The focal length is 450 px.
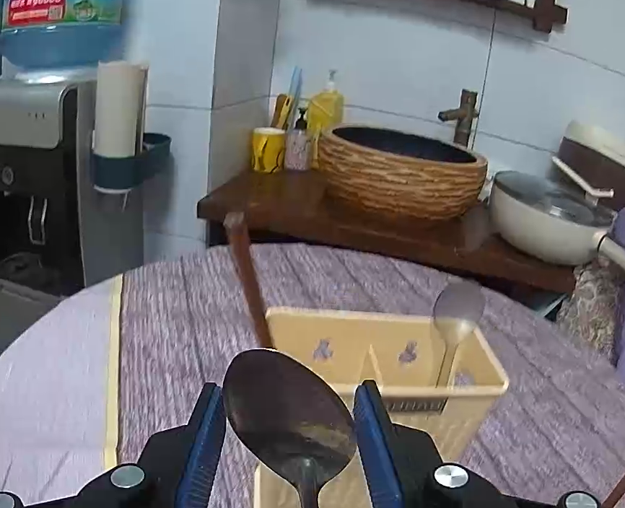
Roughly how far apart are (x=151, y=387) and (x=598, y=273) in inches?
33.21

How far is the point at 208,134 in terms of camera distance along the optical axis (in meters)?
0.876

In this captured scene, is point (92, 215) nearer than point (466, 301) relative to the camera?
No

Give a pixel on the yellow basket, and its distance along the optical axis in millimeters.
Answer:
(427,372), 295 millimeters

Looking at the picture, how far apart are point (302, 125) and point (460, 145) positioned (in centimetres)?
40.5

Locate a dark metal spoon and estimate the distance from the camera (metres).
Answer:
[294,425], 0.116 metres

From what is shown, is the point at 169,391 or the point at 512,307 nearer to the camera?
the point at 169,391

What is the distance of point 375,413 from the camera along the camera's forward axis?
0.103 m

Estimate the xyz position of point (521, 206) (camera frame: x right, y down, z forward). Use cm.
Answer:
(39.9, -9.5, 77.6)

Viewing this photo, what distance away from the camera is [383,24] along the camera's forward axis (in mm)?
1068

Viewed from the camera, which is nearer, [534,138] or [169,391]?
[169,391]

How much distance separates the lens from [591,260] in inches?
30.85

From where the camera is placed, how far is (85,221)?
2.443 feet

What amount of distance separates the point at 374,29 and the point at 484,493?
3.960 ft

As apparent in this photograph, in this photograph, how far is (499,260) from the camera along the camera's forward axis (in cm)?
79.3

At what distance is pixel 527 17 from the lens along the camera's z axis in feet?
3.165

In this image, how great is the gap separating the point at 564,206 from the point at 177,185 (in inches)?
31.72

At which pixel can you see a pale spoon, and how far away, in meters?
(456,320), 0.271 meters

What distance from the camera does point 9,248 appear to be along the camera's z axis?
0.784m

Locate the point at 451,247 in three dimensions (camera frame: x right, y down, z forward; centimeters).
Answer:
(26.1, -1.5, 80.5)
